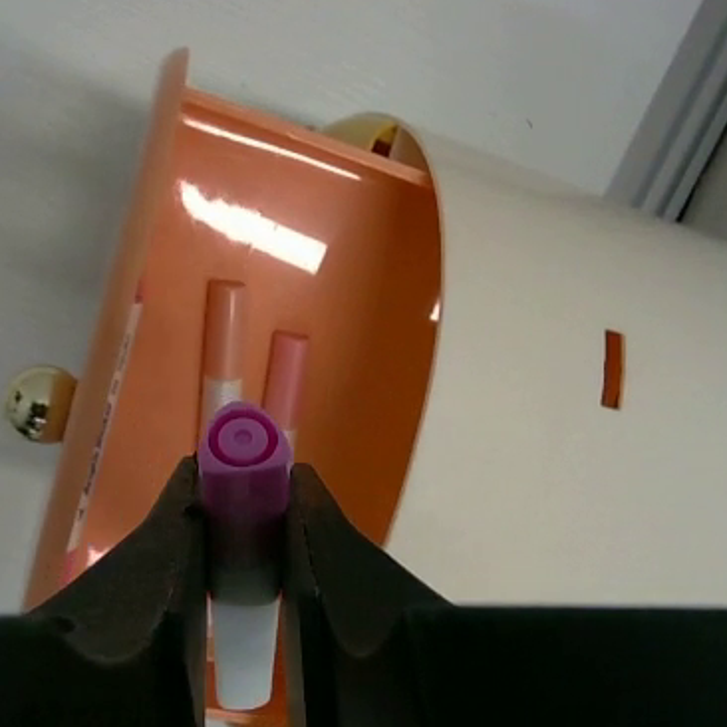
> Is 3 cm more than the distance from the fingertips to the marker at 243,451?
nope
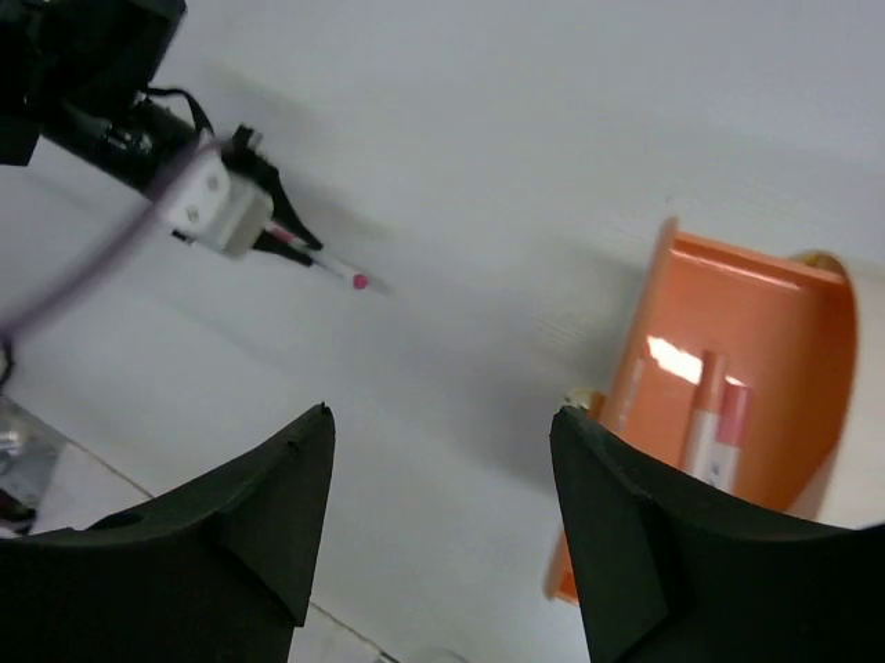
> Is 50 cm more than the distance from the fingertips to the pink cap at 736,397?
yep
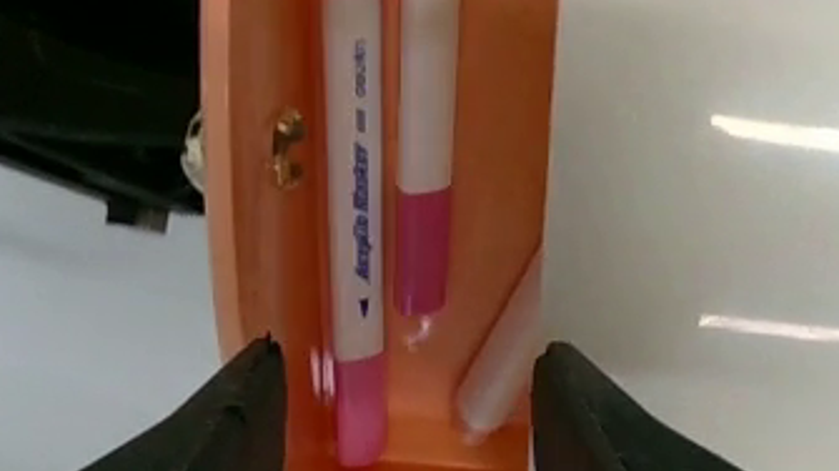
> Is 10 cm more than the distance from the fingertips to the pink cap at 361,379?
yep
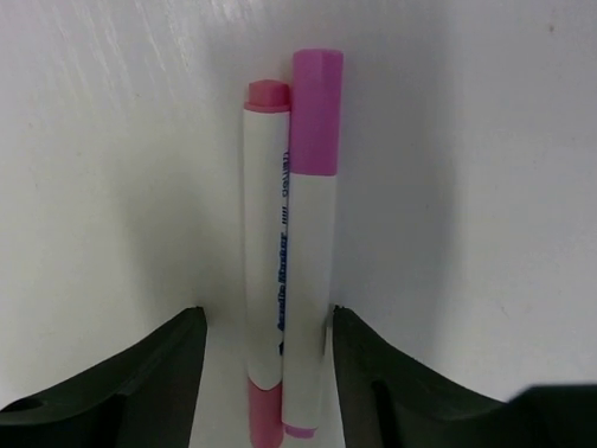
> Is 4 cm more than the distance from the fingertips to the pink cap at 318,68?
nope
